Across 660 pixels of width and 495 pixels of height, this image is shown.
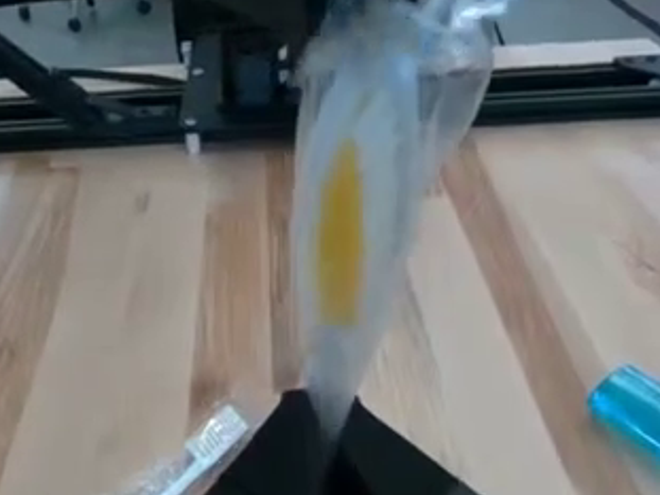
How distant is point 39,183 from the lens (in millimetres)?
528

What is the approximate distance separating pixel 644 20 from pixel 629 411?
139.38 inches

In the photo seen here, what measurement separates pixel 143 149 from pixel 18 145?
10.8 centimetres

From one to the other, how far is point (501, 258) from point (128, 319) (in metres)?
0.237

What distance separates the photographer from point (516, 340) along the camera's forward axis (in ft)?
1.282

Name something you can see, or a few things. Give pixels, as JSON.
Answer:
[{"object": "toothbrush", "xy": [363, 173]}]

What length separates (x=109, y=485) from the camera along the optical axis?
303mm

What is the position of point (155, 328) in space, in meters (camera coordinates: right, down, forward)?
(-0.102, 0.047, 0.392)

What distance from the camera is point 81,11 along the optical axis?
364.4cm

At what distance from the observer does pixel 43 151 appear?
0.572 meters

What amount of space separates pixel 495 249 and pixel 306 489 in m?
0.406

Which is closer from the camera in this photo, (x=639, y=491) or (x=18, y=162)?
(x=639, y=491)

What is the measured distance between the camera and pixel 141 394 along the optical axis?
1.151ft

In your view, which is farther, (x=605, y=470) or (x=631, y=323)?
(x=631, y=323)

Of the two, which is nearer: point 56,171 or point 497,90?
point 56,171

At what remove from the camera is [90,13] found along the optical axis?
3.588 m

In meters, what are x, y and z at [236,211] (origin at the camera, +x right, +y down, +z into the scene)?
(-0.069, -0.026, 0.498)

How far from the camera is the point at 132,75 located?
26.63 inches
